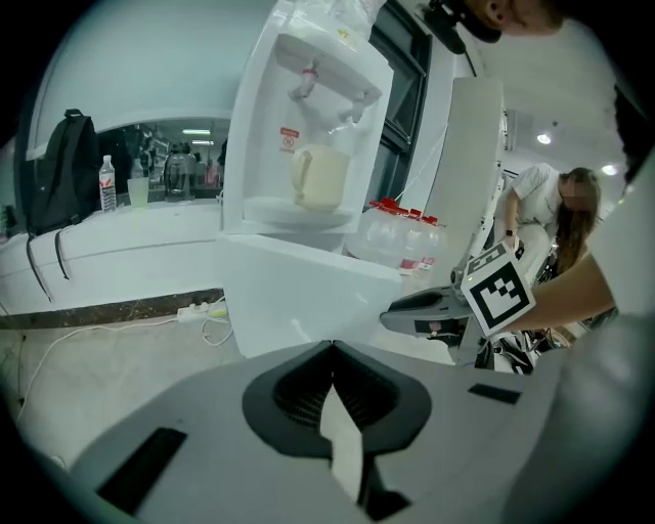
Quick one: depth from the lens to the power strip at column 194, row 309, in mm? Approximately 448 mm
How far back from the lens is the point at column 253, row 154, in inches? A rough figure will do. Approximately 8 in
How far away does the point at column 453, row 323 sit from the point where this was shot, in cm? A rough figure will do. Approximately 15 cm
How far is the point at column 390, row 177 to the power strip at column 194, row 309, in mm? Approximately 1661 mm
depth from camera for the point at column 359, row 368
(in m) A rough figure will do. Approximately 0.08 m
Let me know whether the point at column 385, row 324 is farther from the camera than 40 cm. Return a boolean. False
